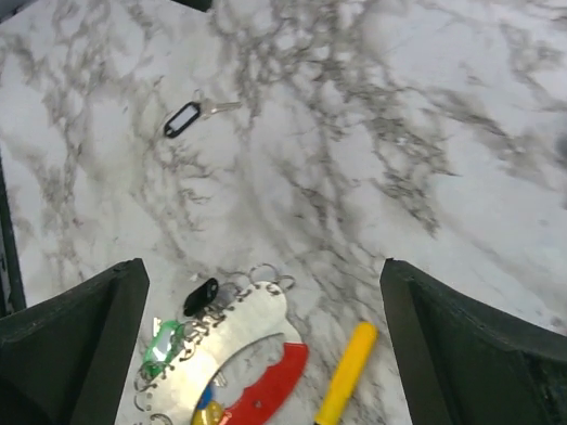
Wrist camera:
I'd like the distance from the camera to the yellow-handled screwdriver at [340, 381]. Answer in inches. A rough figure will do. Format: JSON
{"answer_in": 12}

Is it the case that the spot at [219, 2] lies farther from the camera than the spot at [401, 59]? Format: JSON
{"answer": true}

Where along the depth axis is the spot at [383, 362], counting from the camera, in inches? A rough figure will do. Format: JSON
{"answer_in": 13}

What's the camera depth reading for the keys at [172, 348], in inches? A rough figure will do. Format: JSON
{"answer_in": 14}

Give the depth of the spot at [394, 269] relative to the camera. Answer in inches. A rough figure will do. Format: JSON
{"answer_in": 5}

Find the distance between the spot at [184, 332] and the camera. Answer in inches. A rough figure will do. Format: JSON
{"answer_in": 15}

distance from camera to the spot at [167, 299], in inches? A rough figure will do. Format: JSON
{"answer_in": 15}

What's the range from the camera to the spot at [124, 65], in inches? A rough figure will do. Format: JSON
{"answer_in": 20}

